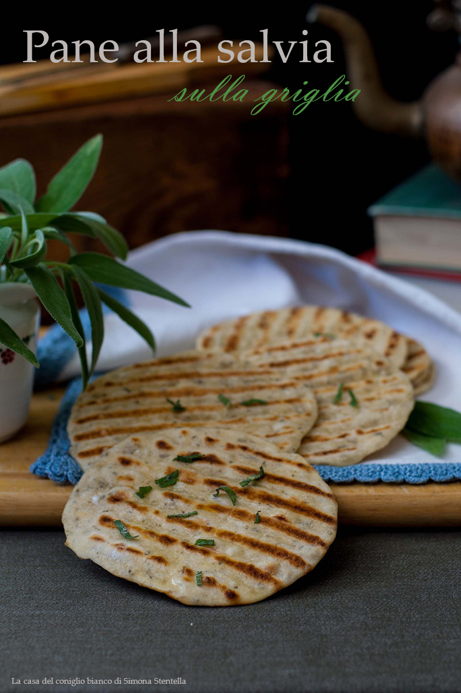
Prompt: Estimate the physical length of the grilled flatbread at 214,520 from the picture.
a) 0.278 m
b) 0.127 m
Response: b) 0.127 m

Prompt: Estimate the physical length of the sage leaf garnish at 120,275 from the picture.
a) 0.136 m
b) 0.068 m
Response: b) 0.068 m

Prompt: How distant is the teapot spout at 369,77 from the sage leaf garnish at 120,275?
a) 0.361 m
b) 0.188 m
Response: a) 0.361 m

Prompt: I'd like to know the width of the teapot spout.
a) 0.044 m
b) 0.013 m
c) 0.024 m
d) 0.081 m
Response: c) 0.024 m

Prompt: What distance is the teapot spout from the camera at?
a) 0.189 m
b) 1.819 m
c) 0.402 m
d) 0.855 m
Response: d) 0.855 m

